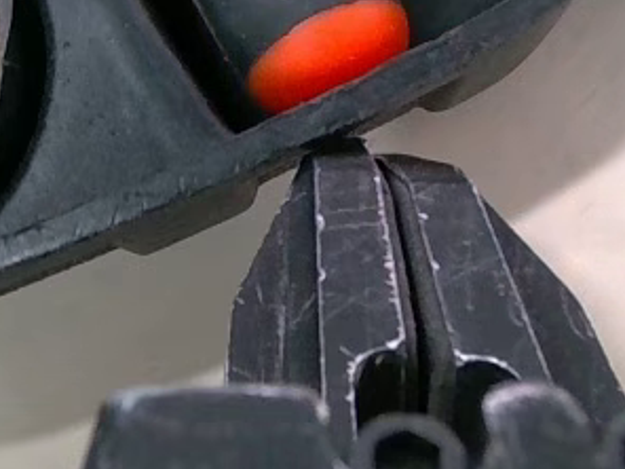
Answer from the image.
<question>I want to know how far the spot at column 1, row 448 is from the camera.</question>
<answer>Looks like 12.1 centimeters.</answer>
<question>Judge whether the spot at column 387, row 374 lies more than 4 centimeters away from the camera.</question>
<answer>yes</answer>
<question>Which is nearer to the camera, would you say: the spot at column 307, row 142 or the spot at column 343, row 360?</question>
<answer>The spot at column 343, row 360 is nearer.</answer>
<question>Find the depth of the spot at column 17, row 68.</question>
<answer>Looks like 10.9 centimeters.</answer>
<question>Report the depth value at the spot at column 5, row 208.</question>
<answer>10.9 centimeters from the camera.</answer>
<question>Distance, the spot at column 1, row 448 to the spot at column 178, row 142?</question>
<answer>Around 5.1 centimeters.</answer>
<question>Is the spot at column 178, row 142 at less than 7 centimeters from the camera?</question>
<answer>no</answer>
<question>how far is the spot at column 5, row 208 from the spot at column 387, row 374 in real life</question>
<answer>It's about 6.5 centimeters.</answer>
